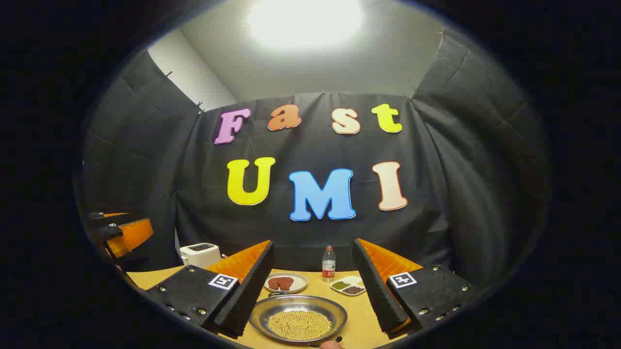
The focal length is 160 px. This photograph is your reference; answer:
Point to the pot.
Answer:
[297,317]

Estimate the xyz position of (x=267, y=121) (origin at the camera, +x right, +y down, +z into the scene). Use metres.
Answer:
(-0.313, -0.456, 1.000)

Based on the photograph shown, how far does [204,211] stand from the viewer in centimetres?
82.1

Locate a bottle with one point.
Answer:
(329, 264)

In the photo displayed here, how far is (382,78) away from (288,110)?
5.824ft

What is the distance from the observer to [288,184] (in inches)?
33.29

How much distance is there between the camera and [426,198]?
68.4 cm

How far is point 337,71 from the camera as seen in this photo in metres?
1.69

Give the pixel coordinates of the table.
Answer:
(146, 278)

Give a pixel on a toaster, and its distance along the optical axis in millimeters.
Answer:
(199, 254), 459 millimeters

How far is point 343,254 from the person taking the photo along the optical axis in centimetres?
69.9

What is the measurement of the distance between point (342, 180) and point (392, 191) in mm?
285

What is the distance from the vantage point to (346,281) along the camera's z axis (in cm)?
52.8

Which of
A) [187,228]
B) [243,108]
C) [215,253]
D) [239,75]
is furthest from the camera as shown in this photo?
[239,75]

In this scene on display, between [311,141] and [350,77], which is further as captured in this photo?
[350,77]

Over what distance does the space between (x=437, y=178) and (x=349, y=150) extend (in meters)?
0.56

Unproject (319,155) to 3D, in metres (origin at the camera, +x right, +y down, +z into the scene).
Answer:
(0.046, -0.148, 0.876)

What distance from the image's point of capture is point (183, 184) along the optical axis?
82.6 centimetres

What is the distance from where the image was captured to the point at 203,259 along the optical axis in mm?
472

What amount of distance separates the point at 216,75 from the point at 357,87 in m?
2.30

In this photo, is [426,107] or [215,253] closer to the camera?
[215,253]

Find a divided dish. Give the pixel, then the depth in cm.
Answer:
(350, 285), 48.8 cm
